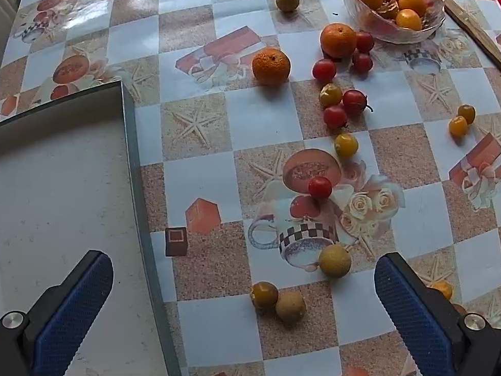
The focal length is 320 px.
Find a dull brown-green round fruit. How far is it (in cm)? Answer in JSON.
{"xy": [334, 261], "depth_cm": 23.4}
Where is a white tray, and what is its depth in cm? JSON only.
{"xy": [55, 174], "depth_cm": 29.0}
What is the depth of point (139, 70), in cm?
32.6
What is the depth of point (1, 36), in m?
0.884
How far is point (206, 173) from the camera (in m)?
0.286
